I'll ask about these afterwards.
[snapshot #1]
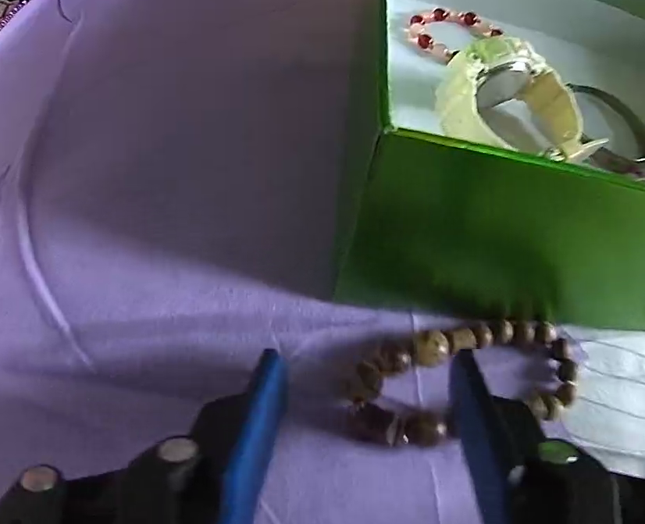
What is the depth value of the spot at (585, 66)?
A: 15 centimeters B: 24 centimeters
B

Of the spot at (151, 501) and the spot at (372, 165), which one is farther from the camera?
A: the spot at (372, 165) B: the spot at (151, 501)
A

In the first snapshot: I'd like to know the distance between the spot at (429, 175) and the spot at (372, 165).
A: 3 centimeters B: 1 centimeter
B

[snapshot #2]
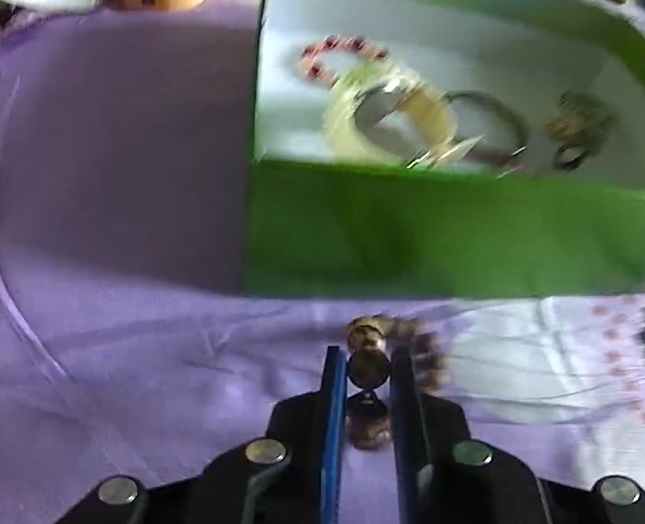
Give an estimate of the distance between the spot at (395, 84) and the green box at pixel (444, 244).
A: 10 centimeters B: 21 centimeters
A

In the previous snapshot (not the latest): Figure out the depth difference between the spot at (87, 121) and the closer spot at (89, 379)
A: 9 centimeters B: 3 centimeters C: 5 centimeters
C

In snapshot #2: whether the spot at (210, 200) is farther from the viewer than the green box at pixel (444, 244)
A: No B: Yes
B

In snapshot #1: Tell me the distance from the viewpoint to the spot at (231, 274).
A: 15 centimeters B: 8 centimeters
A

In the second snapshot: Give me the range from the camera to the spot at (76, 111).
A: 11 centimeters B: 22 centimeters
B

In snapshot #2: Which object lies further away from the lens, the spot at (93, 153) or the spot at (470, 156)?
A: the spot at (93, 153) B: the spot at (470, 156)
B

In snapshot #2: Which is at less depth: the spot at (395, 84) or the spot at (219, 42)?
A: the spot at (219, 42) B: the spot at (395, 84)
B

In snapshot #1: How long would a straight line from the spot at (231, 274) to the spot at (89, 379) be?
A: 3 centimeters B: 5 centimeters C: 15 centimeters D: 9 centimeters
B

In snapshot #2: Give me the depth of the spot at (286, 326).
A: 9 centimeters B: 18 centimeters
B

